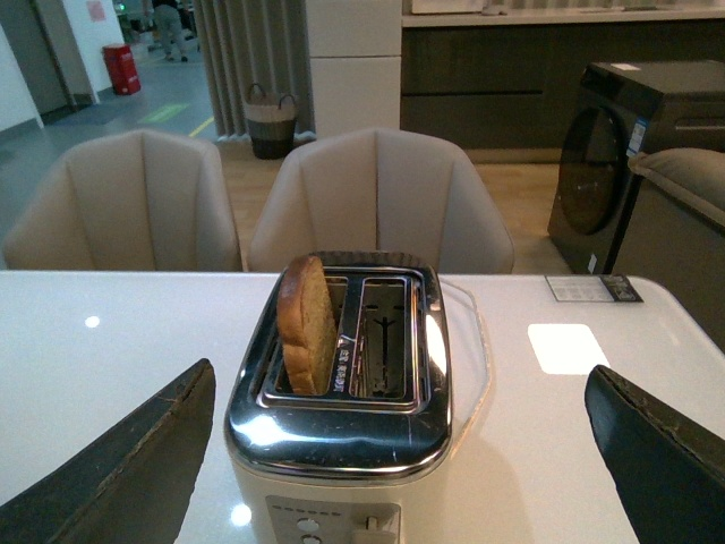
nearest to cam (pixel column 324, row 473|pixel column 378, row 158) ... pixel column 324, row 473
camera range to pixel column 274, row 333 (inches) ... 14.2
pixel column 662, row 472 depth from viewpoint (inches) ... 3.1
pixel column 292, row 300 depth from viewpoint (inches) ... 12.7
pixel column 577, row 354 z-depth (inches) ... 23.7
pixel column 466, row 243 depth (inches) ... 34.4
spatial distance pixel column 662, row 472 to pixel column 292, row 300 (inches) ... 10.5
